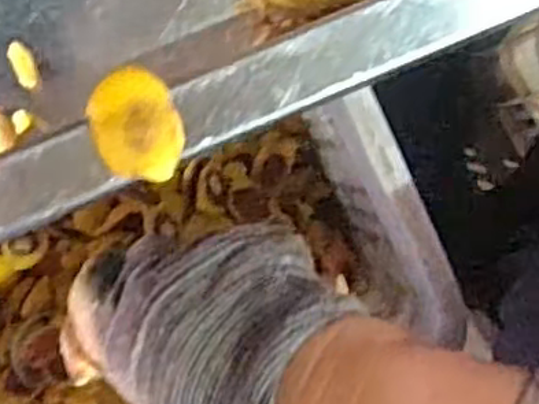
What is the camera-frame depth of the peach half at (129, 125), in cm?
28.6
